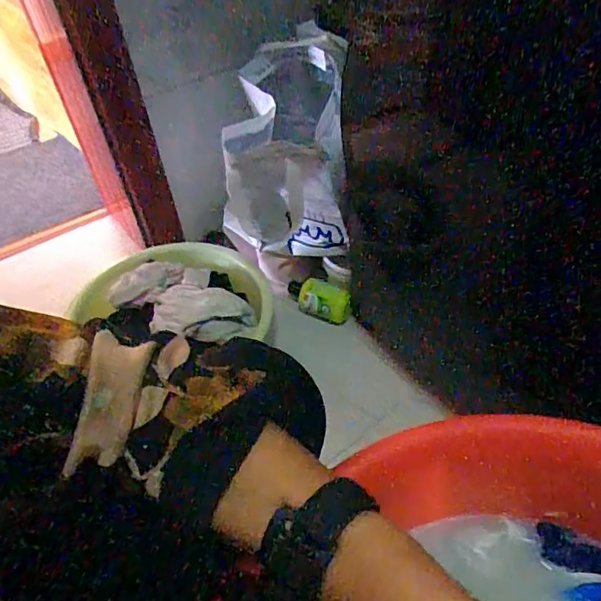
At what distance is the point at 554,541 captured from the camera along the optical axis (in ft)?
1.468

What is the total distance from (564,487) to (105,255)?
137.5 centimetres

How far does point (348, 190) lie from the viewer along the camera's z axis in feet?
2.850

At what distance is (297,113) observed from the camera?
0.893 m

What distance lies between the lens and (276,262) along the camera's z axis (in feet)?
3.590

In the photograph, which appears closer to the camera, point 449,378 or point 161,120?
point 161,120

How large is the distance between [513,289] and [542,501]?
0.476 meters

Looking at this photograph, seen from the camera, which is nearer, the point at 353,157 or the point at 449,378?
the point at 353,157

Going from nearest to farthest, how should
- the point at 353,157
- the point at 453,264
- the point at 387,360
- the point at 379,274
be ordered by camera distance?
the point at 353,157 < the point at 453,264 < the point at 379,274 < the point at 387,360

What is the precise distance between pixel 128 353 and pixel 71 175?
1.648 m

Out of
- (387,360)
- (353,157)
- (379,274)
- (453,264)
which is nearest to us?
(353,157)

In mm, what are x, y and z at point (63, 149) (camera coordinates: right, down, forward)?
(-804, -514, 1766)

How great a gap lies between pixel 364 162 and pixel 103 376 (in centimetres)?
62.2

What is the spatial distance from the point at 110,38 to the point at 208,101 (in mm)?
196

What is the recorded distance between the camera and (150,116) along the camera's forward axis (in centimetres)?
94.6

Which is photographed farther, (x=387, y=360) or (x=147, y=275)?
(x=387, y=360)

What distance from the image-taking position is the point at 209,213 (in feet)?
3.458

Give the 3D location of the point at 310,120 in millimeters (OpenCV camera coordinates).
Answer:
(17, -307, 870)

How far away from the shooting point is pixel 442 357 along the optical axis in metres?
1.011

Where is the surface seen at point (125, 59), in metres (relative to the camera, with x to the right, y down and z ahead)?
(-0.302, -0.418, 0.897)

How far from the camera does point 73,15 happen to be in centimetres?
87.6

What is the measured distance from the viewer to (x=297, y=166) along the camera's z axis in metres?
0.857

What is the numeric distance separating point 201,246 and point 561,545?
83.8cm
